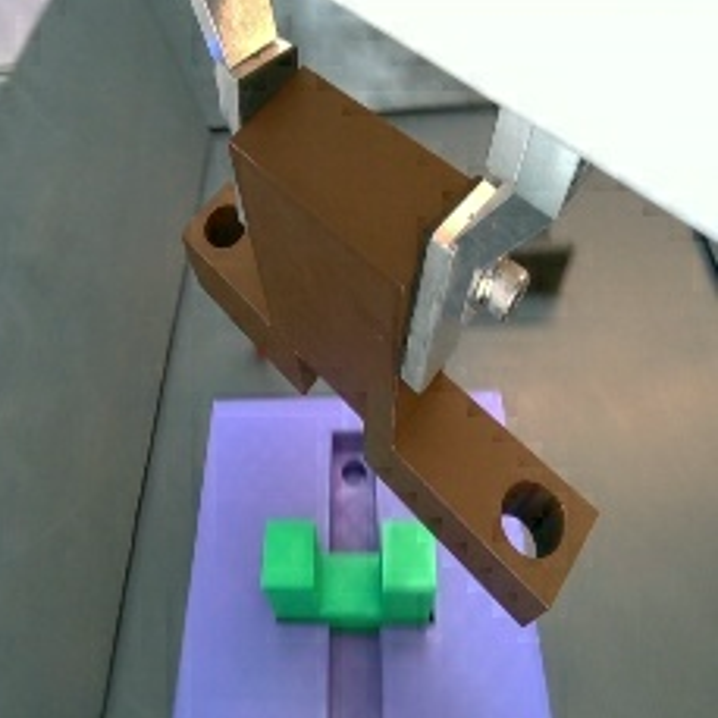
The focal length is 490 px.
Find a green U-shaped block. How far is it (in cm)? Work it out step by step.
Position in the image: (305, 581)
Opposite edges: (261, 575), (434, 575)
Span in pixels = 434 − 261 = 173 px
True span ≈ 9.9 cm
Distance from the camera = focal length × true span ÷ span in pixels = 490 × 9.9 ÷ 173 = 28.0 cm
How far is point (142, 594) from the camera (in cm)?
40.1
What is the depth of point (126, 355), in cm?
46.3
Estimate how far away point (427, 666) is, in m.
0.31
